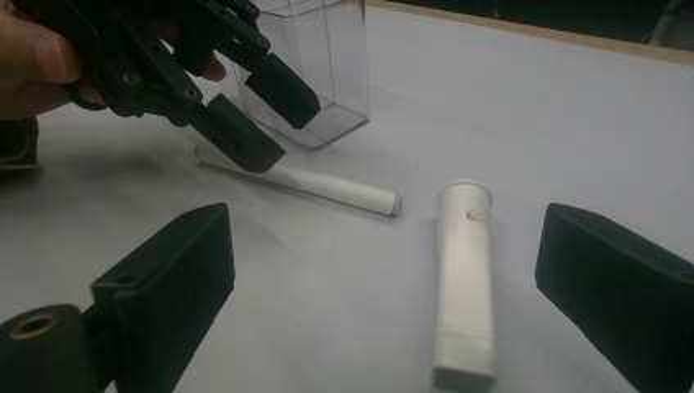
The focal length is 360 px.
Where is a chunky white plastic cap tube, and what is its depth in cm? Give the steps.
Location: (465, 284)
Opposite edges: (439, 286), (491, 286)
Size in pixels = 491 - 439 = 52 px
Actual size: about 1.9 cm
Distance = focal length * actual size / size in pixels = 360 * 1.9 / 52 = 13.2 cm
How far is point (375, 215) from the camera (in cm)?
19.3
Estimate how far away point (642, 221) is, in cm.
17.6
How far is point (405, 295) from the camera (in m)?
0.154
